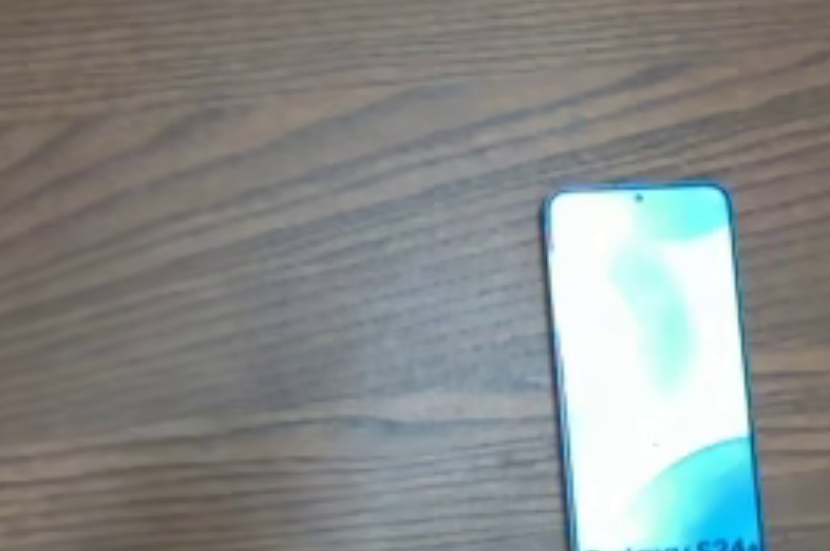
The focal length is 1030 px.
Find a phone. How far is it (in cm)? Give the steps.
Pixel: (641, 239)
Edges: (557, 396), (747, 380)
Span in the image = √((747 − 557)² + (396 − 380)²) = 191 px
Real span ≈ 7.5 cm
Depth = focal length × real span ÷ span in the image = 1030 × 7.5 ÷ 191 = 40.4 cm
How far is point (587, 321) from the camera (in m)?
0.397
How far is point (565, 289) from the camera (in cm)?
39.7
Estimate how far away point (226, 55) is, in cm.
39.7
